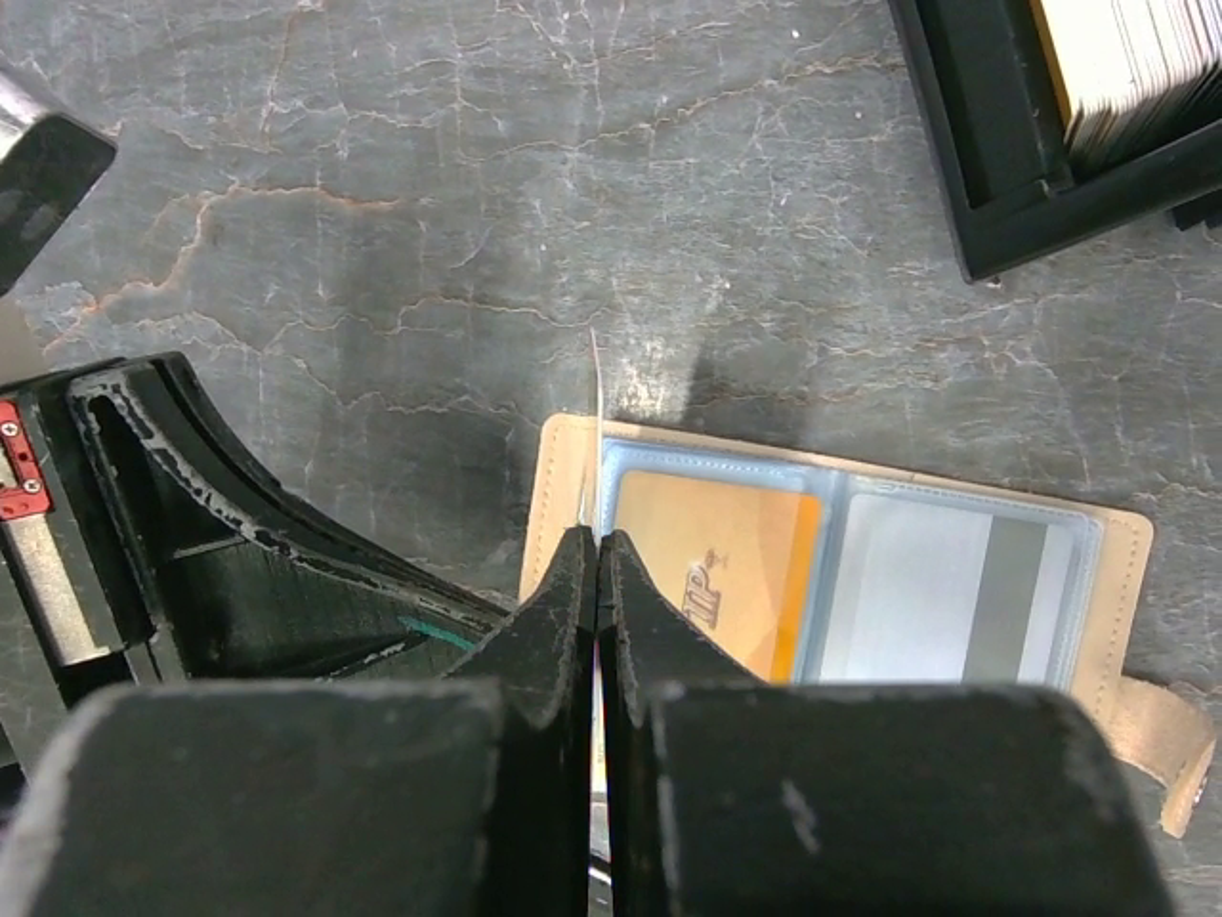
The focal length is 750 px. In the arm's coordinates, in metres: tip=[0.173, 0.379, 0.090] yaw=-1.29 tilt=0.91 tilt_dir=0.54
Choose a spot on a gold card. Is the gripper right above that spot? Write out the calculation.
Gold card: at (728, 549)
Spot straight below the gripper: (669, 520)
Error right in the image ~ 0.015 m
Error up in the image ~ -0.009 m
Image right, in the arm's axes = (cos(yaw), sin(yaw)) = (cos(-1.29), sin(-1.29)) = (0.277, -0.961)
Image up, in the arm's axes = (-sin(yaw), cos(yaw)) = (0.961, 0.277)
Move = error right * image right + error up * image up = 0.015 * (0.277, -0.961) + (-0.009) * (0.961, 0.277) = (-0.004, -0.017) m
Goal = tip + move = (0.173, 0.379) + (-0.004, -0.017) = (0.169, 0.362) m
Distance to move = sqrt((-0.004)**2 + (-0.017)**2) = 0.017 m
Lined up (within 0.02 m)? 0.017 < 0.02, so yes
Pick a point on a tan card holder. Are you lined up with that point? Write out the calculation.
Tan card holder: at (1156, 730)
Spot straight below the gripper: (669, 520)
Error right in the image ~ 0.123 m
Error up in the image ~ -0.054 m
Image right, in the arm's axes = (cos(yaw), sin(yaw)) = (cos(-1.29), sin(-1.29)) = (0.277, -0.961)
Image up, in the arm's axes = (-sin(yaw), cos(yaw)) = (0.961, 0.277)
Move = error right * image right + error up * image up = 0.123 * (0.277, -0.961) + (-0.054) * (0.961, 0.277) = (-0.018, -0.133) m
Goal = tip + move = (0.173, 0.379) + (-0.018, -0.133) = (0.155, 0.246) m
Distance to move = sqrt((-0.018)**2 + (-0.133)**2) = 0.134 m
Lined up (within 0.02 m)? 0.134 >= 0.02, so no
